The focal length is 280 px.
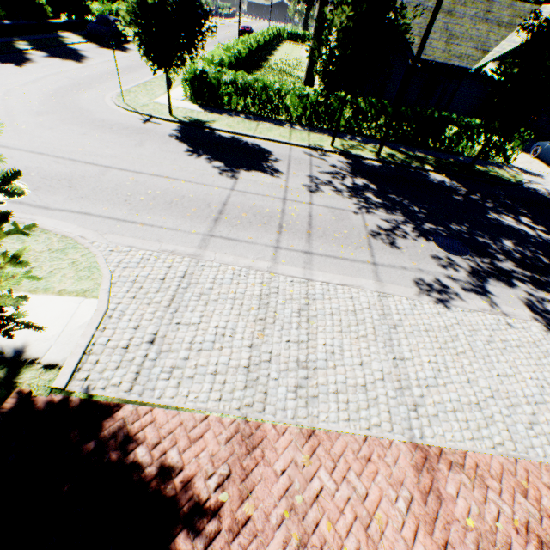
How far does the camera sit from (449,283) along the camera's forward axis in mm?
7426

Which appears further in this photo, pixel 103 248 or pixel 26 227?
pixel 103 248

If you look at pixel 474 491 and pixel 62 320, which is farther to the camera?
pixel 62 320

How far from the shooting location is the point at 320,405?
4582 millimetres

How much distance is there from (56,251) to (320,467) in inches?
263

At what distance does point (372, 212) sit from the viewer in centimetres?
962

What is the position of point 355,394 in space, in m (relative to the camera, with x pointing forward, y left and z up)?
(4.80, -1.40, -2.08)

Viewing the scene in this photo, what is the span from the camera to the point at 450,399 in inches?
197

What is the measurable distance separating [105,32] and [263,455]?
34.5m

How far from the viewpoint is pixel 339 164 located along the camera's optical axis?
1242 cm

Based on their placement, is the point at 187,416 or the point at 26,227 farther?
the point at 187,416

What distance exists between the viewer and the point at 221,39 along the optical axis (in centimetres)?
4066

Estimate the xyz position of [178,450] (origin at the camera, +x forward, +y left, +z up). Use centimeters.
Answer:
(378, 133, -241)

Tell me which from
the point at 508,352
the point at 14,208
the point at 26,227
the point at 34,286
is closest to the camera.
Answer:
the point at 26,227

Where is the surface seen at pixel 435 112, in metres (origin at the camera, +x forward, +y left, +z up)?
(14.70, -8.56, 8.70)

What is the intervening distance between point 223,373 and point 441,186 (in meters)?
12.6

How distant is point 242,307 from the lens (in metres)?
5.73

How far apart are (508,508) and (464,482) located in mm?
570

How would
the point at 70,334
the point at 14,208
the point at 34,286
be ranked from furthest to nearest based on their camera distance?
the point at 14,208, the point at 34,286, the point at 70,334

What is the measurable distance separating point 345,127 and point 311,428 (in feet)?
51.1

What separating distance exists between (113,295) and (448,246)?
372 inches

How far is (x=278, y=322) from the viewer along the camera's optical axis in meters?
5.57

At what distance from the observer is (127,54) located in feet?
74.0
